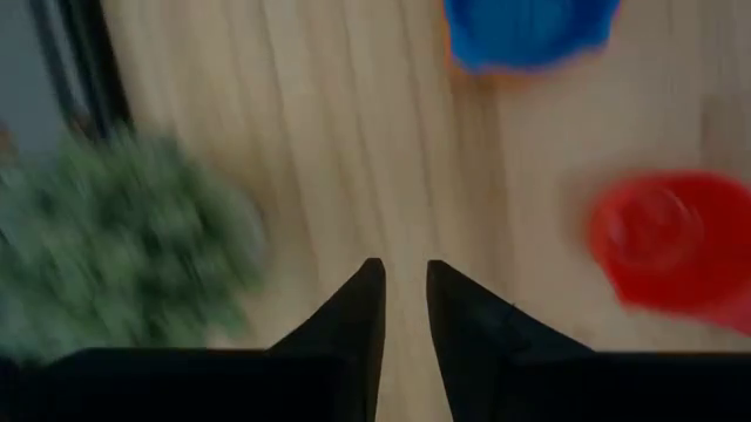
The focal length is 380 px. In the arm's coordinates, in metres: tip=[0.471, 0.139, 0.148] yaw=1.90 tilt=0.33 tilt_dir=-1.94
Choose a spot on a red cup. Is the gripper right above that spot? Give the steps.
Red cup: pixel (671, 217)
Going straight down, the gripper lands at: (452, 213)
Gap right in the image ≈ 0.127 m
Gap up in the image ≈ 0.001 m
Image right, in the arm's axes = (cos(yaw), sin(yaw)) = (cos(1.90), sin(1.90)) = (-0.323, 0.946)
Image up, in the arm's axes = (-sin(yaw), cos(yaw)) = (-0.946, -0.323)
Move = gap right × image right + gap up × image up = 0.127 × (-0.323, 0.946) + 0.001 × (-0.946, -0.323) = (-0.042, 0.120) m
New position = tip + move = (0.471, 0.139) + (-0.042, 0.120) = (0.429, 0.259) m
Distance to move = √((-0.042)² + 0.120²) = 0.127 m
Lined up (within 0.02 m)? 0.127 ≥ 0.02, so no
